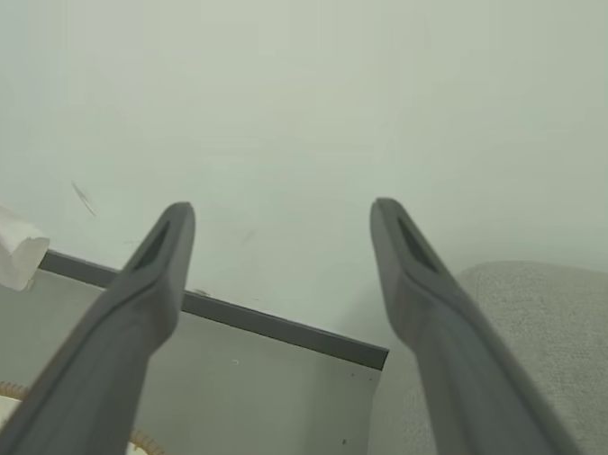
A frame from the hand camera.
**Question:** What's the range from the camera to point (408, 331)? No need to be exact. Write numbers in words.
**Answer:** nine centimetres

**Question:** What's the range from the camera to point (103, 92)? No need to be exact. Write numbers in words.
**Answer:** fifty-one centimetres

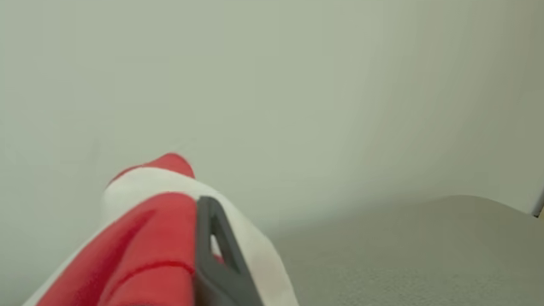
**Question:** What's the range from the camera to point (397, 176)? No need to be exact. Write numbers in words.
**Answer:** seventy-four centimetres

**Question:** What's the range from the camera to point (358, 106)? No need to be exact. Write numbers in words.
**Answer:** sixty-four centimetres

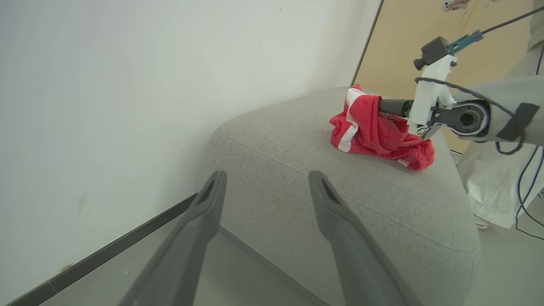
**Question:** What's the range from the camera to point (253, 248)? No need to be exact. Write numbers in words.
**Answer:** forty-three centimetres

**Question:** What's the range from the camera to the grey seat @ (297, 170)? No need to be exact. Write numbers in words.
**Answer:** thirty-six centimetres

